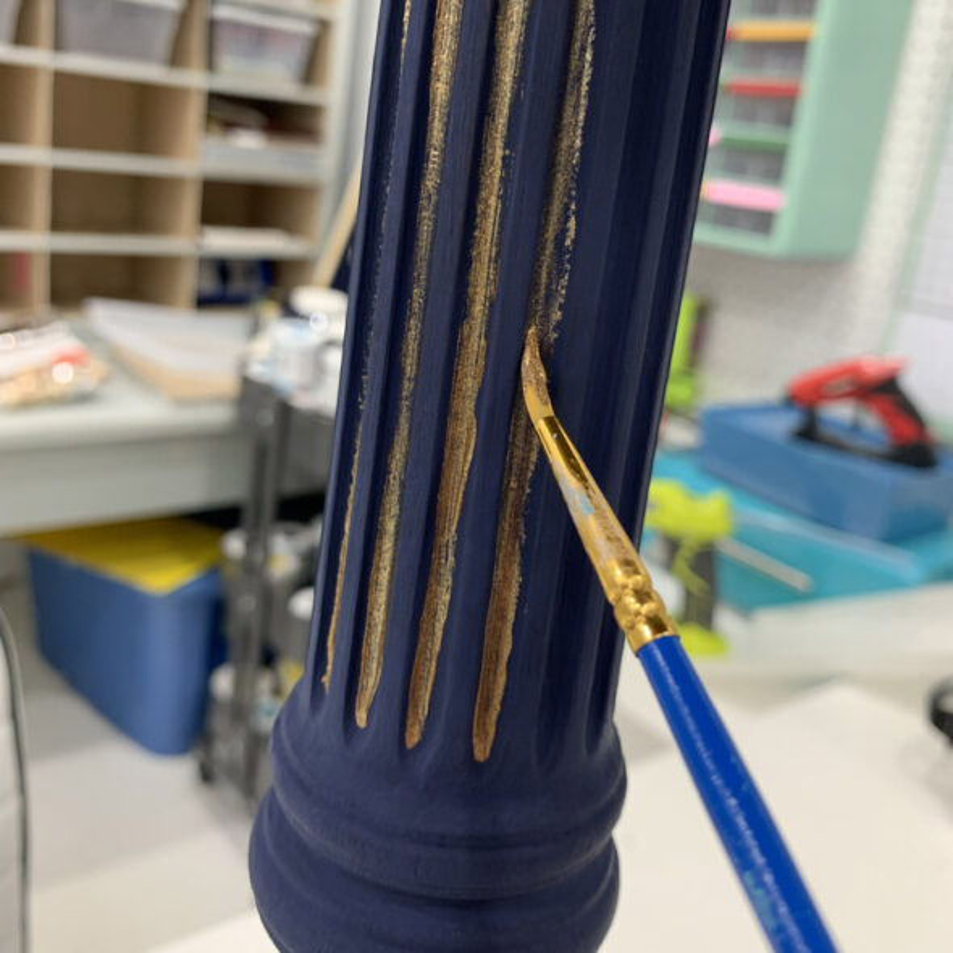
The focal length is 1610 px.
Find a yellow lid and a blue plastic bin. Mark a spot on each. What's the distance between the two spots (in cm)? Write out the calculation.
Yellow lid: pixel (138, 551), depth ≈ 312.9 cm
Blue plastic bin: pixel (130, 646), depth ≈ 308.4 cm
Offset in the image plane ≈ 18.0 cm
Depth offset = 312.9 - 308.4 = 4.5 cm
Total distance = √(offset in the image plane² + depth offset²) = √(18.0² + 4.5²) = 18.6 cm
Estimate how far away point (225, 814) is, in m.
2.92
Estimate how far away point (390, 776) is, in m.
1.39
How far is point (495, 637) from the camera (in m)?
1.39
